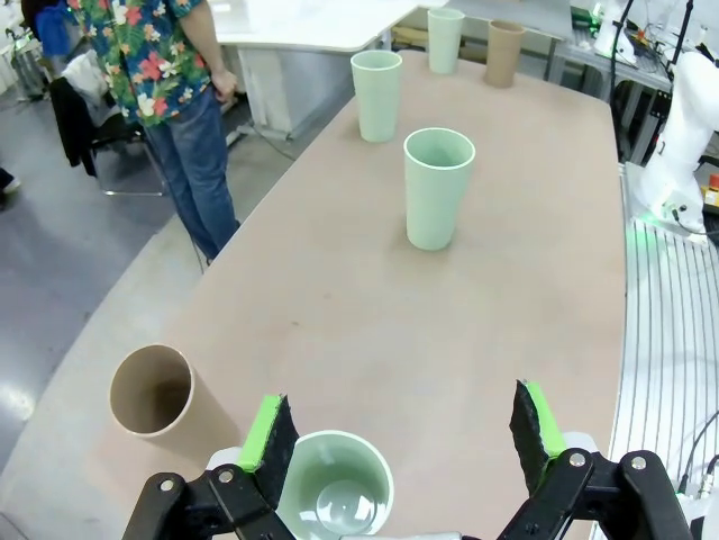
In image terms, the vertical direction the mint cup at pixel 438,152 must move to reach the tan cup at pixel 506,34 is up.
If the robot picked up the tan cup at pixel 506,34, it would carry it to the corner green cup at pixel 375,68 by moving it to the left in the frame.
For the corner green cup at pixel 375,68 versus the mint cup at pixel 438,152 in the camera frame, the vertical direction is up.
